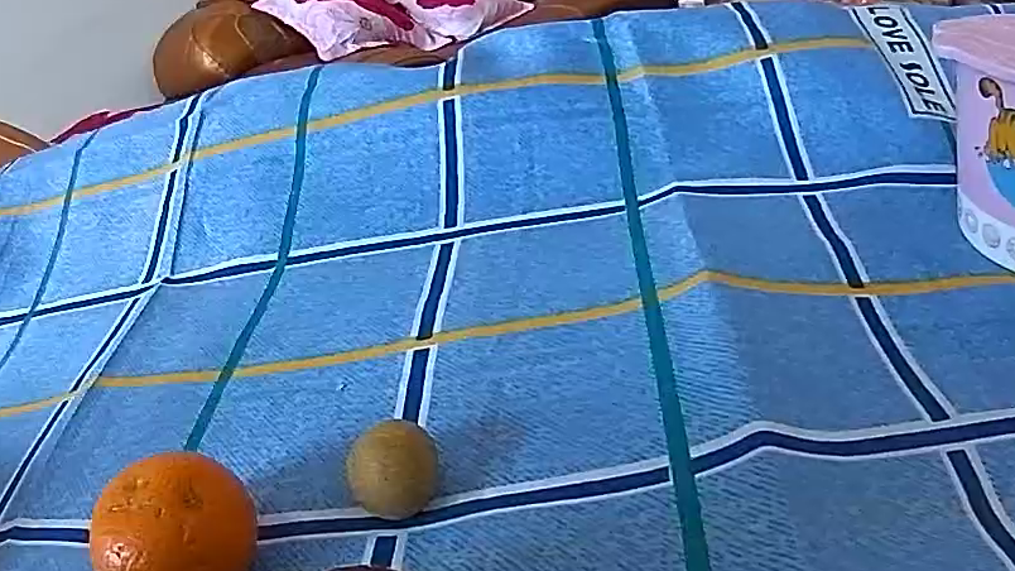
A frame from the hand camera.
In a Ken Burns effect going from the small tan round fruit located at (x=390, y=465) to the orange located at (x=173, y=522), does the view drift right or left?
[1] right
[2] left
2
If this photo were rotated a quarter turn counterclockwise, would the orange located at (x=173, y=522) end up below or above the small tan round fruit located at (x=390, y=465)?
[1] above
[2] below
2
